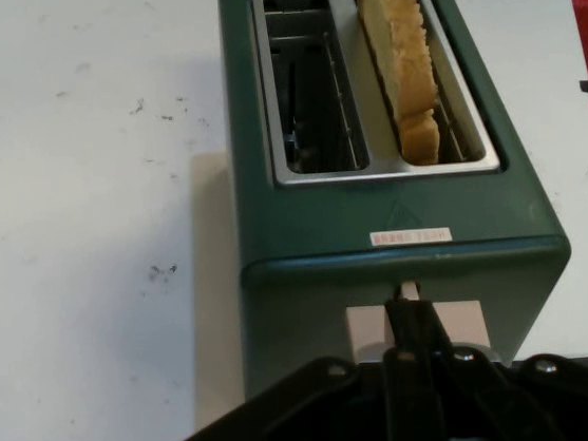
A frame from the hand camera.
Prompt: Please tell me the depth of the spot at pixel x=297, y=301 as seen from the camera.
Response: 0.244 meters

Prompt: Estimate how far from the lens the spot at pixel x=53, y=207 is.
Response: 0.466 meters

Prompt: Give me the direct distance from the spot at pixel x=498, y=15 to the spot at pixel x=80, y=2.
Response: 0.401 meters

Prompt: So how far is the spot at pixel x=384, y=243 from the spot at pixel x=297, y=301?
Response: 0.040 meters

Prompt: Could you tell me how far apart the spot at pixel x=115, y=357 and the spot at pixel x=53, y=207 really are?
Response: 0.136 meters

Prompt: depth from camera for the spot at pixel x=366, y=191
Response: 0.254 meters

Prompt: How far off is the spot at pixel x=384, y=243 from whoever took this picture?
Response: 0.239 meters

Prompt: Report the depth value at the spot at pixel x=498, y=15.
Response: 0.612 meters

